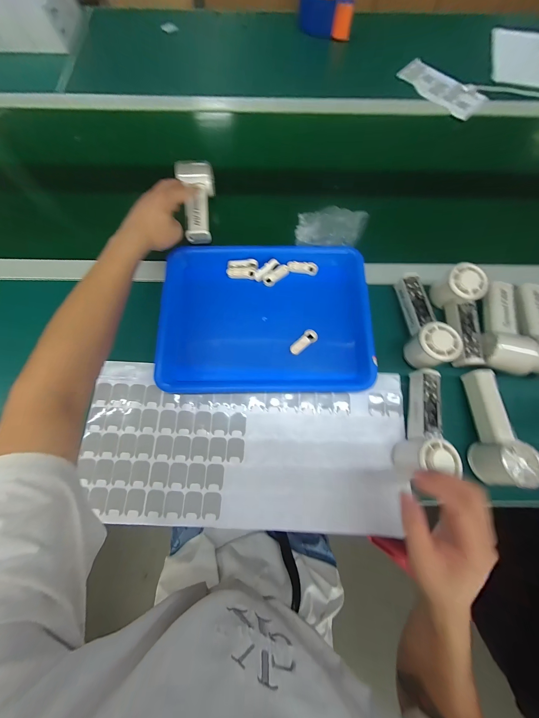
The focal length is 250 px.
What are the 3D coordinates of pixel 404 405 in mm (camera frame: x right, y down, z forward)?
(207, 72, 383)

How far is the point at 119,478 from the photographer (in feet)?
1.170

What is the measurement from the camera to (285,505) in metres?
0.348

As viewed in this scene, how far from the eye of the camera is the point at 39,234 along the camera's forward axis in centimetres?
60.6

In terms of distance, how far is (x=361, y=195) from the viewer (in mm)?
860

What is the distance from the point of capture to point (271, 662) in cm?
24.5

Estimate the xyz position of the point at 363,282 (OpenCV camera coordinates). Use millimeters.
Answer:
(157, -128, 416)

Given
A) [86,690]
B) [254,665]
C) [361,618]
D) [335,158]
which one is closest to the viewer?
[86,690]

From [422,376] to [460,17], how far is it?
3.174 ft

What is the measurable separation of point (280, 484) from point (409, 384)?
24.7 cm

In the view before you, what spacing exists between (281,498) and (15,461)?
29.0 centimetres

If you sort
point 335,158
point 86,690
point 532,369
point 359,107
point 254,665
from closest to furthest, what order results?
1. point 86,690
2. point 254,665
3. point 532,369
4. point 359,107
5. point 335,158

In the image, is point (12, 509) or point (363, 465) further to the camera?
point (363, 465)

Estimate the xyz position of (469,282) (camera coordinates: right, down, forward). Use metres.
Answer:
(0.303, -0.116, 0.378)

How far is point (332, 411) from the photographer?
38.2 cm

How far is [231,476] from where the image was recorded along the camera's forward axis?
0.357 m

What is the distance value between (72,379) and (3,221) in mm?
560

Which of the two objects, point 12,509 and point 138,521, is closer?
point 12,509

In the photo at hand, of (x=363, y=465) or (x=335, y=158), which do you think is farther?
(x=335, y=158)

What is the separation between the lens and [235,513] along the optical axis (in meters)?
0.343

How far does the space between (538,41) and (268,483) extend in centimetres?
122.6

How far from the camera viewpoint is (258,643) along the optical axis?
0.839 feet

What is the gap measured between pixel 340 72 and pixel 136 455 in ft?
3.564
